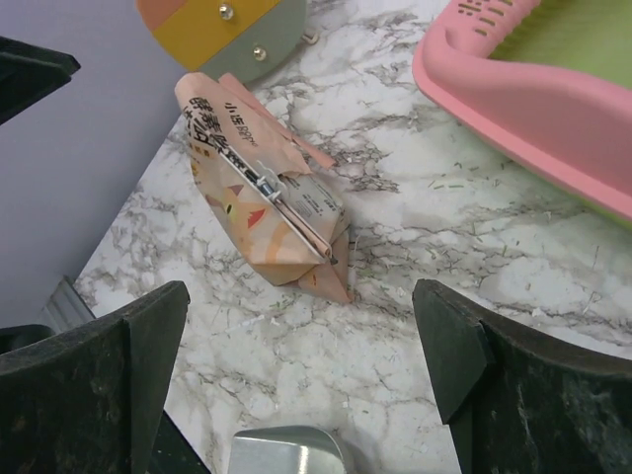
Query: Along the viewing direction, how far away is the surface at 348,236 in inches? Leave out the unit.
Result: 16.3
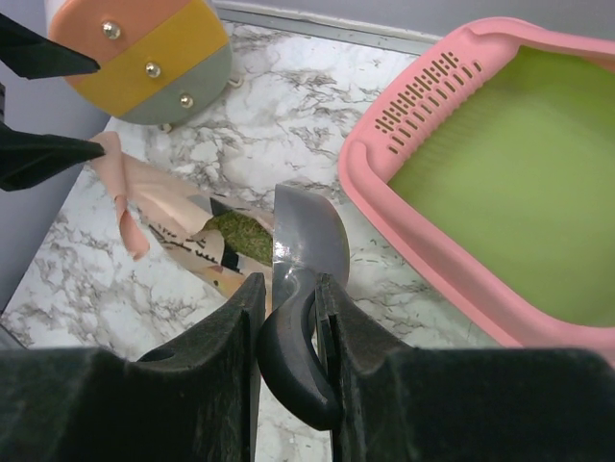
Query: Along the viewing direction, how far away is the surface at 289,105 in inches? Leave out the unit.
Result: 23.8
